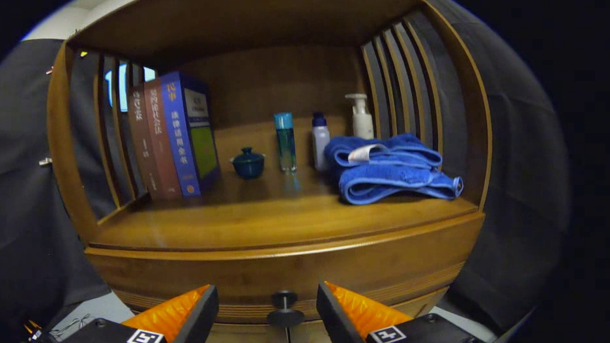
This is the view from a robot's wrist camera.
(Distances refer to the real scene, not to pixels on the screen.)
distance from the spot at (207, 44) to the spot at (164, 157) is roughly 12 in
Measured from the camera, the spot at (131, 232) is 8 in away.
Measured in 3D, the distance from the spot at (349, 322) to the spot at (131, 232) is 11 in.
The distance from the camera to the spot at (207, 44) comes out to 14 in.
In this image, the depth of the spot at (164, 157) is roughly 13 in.
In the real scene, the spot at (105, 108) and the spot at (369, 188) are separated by 18 in, point to point.
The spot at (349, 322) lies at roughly 3 in from the camera.
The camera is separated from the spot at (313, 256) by 7 in.
